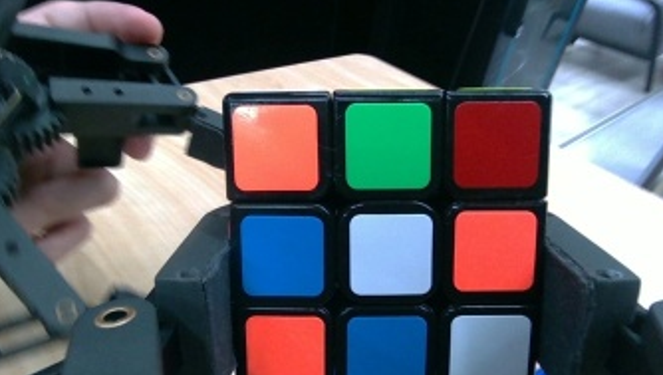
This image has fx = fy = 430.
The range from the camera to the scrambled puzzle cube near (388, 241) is 78 mm.
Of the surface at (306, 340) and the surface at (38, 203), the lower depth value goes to the surface at (306, 340).
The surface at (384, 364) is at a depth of 81 mm.
